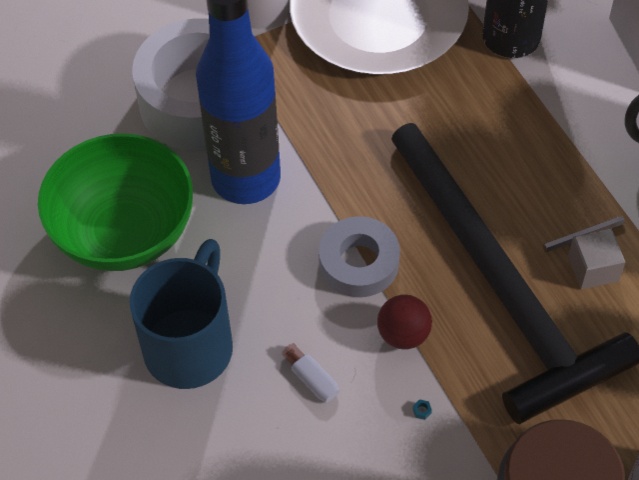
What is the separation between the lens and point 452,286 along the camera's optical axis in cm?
110.6

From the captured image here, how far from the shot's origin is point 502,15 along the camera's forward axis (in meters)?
1.184

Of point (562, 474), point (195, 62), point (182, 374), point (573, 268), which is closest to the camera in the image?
point (562, 474)

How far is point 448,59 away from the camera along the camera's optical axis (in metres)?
1.232

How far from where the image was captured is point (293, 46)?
4.077ft

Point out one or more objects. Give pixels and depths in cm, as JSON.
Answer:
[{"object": "plug", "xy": [311, 373], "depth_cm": 105.5}, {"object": "bottle", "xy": [238, 106], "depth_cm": 104.0}]

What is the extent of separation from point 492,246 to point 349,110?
19.5 cm

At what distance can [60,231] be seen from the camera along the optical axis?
3.660 feet

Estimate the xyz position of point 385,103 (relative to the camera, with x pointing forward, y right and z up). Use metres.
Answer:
(1.206, 0.059, 0.120)

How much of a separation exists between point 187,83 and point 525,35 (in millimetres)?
303

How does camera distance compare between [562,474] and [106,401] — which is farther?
[106,401]

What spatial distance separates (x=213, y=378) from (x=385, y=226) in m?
0.188

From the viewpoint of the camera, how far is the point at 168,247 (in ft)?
3.561

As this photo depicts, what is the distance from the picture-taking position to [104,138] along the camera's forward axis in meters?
1.129

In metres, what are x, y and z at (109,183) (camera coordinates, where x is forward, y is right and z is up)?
(1.153, -0.177, 0.047)

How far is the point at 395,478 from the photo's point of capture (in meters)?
1.021

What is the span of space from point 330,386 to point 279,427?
0.050 meters
